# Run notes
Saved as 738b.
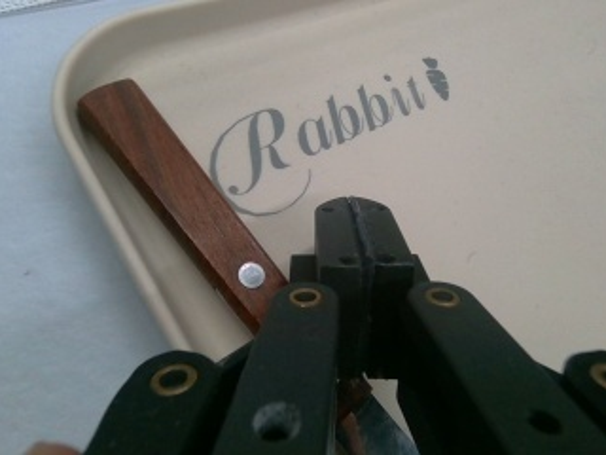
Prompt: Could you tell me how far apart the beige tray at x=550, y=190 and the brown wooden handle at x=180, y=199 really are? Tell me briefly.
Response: About 12.8 centimeters, straight-line.

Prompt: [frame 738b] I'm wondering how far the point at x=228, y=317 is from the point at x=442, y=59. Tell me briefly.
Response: Best guess: 12.8 centimeters.

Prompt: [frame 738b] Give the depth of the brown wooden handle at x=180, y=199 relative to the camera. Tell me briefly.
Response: Somewhere near 9.8 centimeters.

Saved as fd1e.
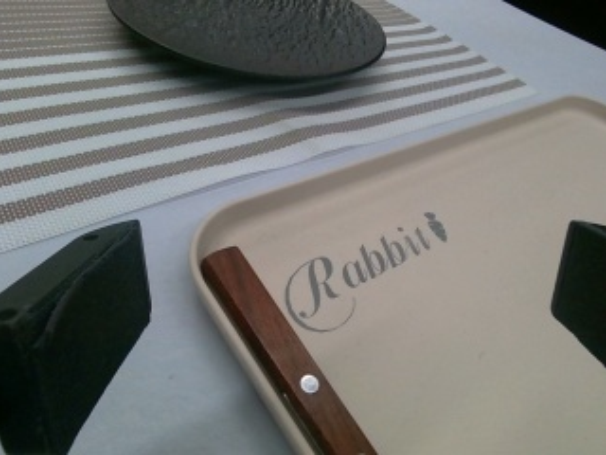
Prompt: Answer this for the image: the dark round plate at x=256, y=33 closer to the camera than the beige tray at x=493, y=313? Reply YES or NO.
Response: NO

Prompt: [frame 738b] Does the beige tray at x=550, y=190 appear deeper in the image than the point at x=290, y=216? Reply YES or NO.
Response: YES

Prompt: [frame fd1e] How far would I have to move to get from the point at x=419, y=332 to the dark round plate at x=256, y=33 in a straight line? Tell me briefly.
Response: Approximately 26.2 centimeters.

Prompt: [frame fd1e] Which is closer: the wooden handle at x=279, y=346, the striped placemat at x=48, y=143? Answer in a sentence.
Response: The wooden handle is closest.

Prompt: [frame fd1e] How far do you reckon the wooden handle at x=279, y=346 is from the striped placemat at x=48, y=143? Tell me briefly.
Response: About 15.7 centimeters apart.

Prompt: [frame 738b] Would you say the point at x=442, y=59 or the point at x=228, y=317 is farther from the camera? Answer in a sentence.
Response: The point at x=442, y=59 is the more distant one.

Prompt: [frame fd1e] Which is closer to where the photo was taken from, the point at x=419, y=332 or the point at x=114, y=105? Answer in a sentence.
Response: The point at x=419, y=332 is closer to the camera.

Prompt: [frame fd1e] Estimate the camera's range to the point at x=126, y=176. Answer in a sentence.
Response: I'd estimate 19.6 centimeters.

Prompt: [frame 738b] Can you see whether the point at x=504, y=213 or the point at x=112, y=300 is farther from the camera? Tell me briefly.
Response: The point at x=504, y=213, by depth.

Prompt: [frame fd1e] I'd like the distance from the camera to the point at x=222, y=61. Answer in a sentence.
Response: That's 25.7 centimeters.

